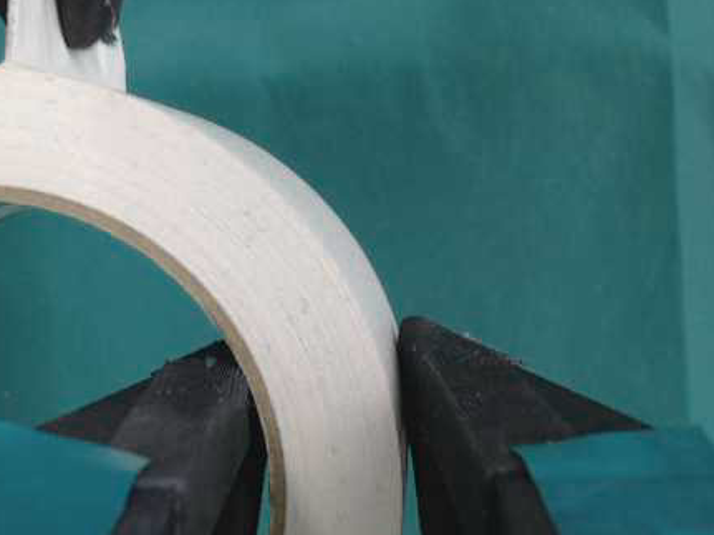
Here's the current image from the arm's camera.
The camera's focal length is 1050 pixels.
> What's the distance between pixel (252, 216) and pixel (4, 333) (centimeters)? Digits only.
18.9
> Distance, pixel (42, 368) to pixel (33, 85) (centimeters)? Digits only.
18.5
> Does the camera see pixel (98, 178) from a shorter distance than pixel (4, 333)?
yes
